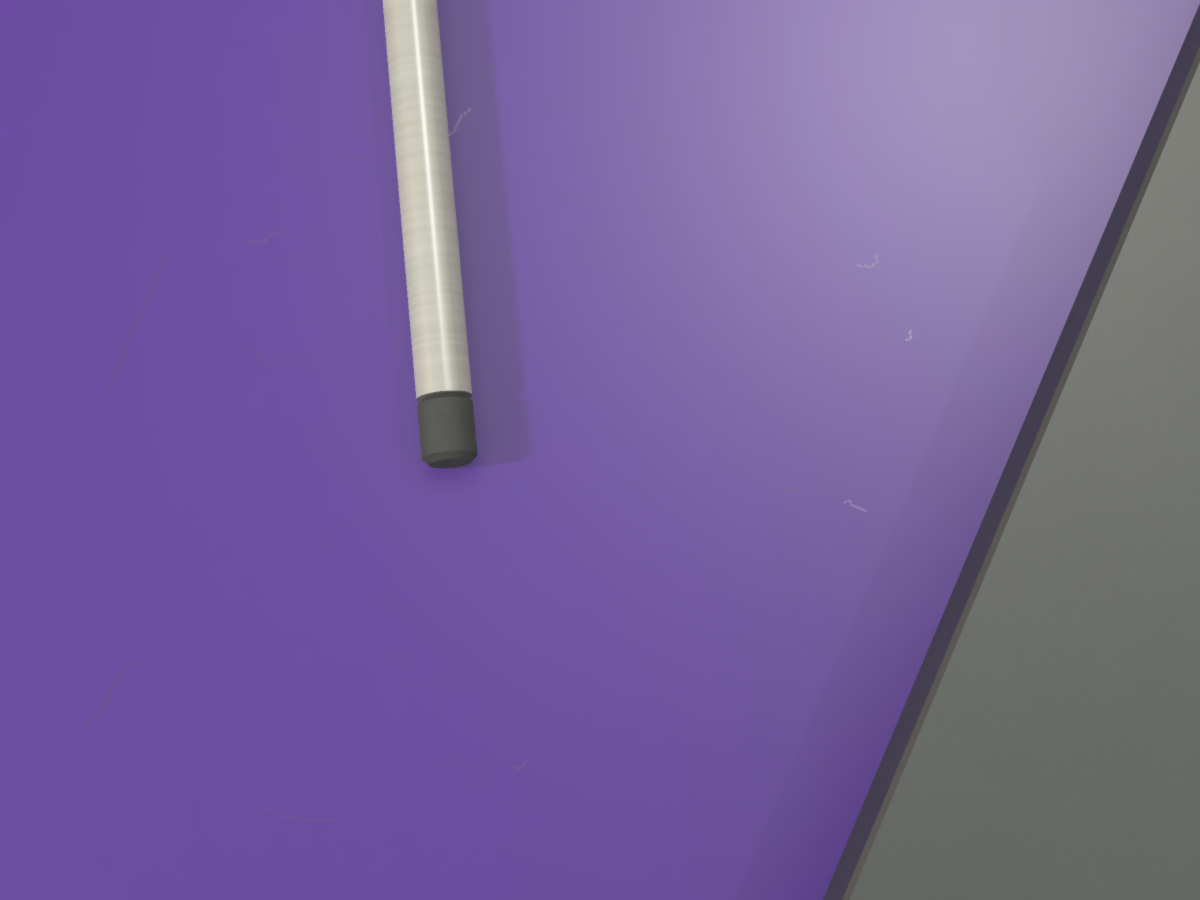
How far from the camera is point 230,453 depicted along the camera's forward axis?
0.346 metres

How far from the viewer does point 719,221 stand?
35.5 centimetres

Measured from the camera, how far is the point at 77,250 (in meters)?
0.353

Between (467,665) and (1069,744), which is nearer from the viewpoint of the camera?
(1069,744)

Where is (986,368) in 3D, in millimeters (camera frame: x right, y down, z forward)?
(58, -12, 350)

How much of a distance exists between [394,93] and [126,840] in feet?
0.387

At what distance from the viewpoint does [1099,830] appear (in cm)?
30.4

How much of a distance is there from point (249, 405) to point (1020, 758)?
12.6 cm

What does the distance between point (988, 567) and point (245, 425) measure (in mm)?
113

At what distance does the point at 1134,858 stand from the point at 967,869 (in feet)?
0.072

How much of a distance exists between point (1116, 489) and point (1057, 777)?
0.131 ft

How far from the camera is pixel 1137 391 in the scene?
317 mm

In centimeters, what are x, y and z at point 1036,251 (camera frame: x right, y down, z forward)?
(6.7, -3.0, 35.4)

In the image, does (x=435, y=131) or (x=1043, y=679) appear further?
(x=435, y=131)

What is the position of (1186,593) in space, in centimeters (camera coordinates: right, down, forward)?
(7.9, 1.9, 31.1)

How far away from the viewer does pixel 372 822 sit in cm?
33.5

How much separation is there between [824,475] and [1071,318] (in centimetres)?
4.3

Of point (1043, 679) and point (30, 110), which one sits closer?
point (1043, 679)

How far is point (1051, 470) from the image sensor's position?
1.031 ft

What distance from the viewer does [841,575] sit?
1.125ft

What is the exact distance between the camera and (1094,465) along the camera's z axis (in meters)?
0.314
